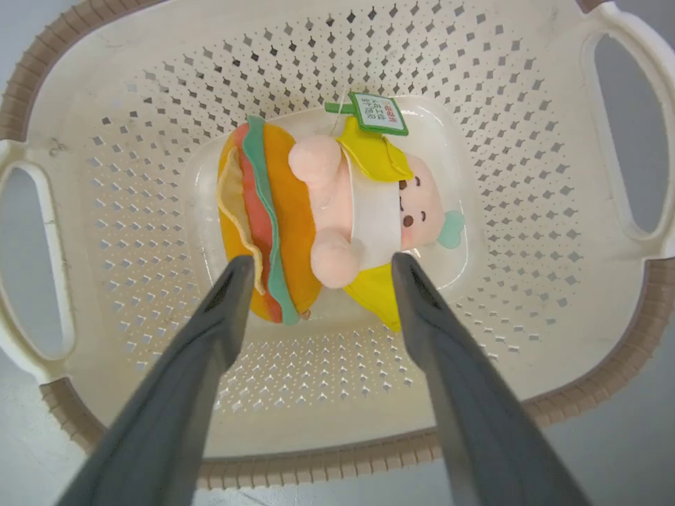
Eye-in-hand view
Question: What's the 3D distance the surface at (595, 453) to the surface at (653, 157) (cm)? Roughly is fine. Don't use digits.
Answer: twenty-eight centimetres

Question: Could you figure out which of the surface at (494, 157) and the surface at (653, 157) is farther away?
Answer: the surface at (653, 157)

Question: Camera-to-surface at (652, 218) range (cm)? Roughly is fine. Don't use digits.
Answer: thirty-one centimetres

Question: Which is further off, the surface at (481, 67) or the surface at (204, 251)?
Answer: the surface at (204, 251)

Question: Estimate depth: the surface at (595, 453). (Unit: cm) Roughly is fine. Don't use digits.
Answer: thirty centimetres

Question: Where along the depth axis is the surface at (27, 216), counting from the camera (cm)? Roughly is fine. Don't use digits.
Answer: thirty-two centimetres

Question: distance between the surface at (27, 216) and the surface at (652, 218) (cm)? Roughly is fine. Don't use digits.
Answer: fifty-eight centimetres

